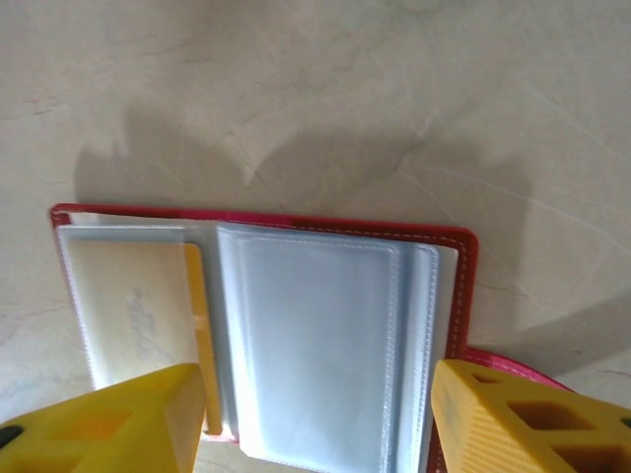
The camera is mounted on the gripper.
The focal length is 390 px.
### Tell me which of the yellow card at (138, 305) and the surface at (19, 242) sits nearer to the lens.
yellow card at (138, 305)

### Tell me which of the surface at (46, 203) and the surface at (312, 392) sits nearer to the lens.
surface at (312, 392)

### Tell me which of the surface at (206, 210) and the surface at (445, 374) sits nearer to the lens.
surface at (445, 374)

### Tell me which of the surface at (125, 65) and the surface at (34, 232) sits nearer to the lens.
surface at (125, 65)

